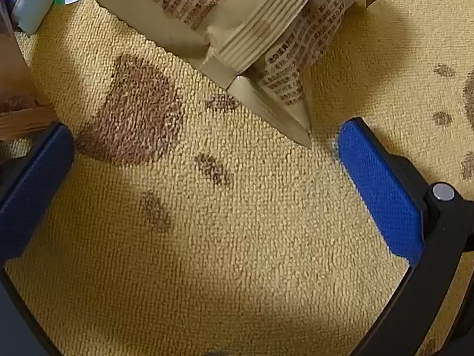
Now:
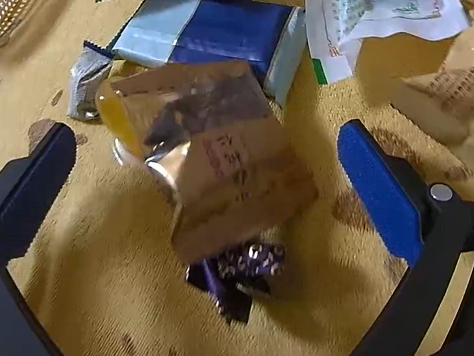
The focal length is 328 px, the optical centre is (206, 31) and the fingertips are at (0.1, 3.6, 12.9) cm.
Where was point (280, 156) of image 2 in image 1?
[13, 73]
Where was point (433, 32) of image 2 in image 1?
out of view
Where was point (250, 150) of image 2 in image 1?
out of view
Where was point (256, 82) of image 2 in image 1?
[4, 8]
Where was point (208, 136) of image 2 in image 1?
out of view
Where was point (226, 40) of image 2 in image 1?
out of view
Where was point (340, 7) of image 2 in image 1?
out of view
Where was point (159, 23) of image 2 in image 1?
out of view
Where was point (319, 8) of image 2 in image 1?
out of view
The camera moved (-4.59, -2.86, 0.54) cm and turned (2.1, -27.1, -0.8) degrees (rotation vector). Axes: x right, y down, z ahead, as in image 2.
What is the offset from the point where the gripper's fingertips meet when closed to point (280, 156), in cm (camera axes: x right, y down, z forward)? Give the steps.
Match in image 1: (13, 73)
Lens distortion: too large to triangulate
Estimated depth ≈ 12.1 cm
Right of the camera ≈ 2.9 cm
Down from the camera ≈ 5.0 cm
From the fingertips = (right, down, depth) - fingertips = (2.9, 5.0, 12.1) - (0.1, 3.6, 12.9) = (2.8, 1.4, -0.8) cm
Between the fingers? maybe
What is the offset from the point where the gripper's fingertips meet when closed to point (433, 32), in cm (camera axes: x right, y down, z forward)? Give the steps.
Match in image 1: out of view, so can't triangulate
Estimated depth ≈ 11.4 cm
Right of the camera ≈ 9.6 cm
Down from the camera ≈ 0.1 cm
From the fingertips = (right, down, depth) - fingertips = (9.6, 0.1, 11.4) - (0.1, 3.6, 12.9) = (9.5, -3.5, -1.5) cm
Between the fingers? no
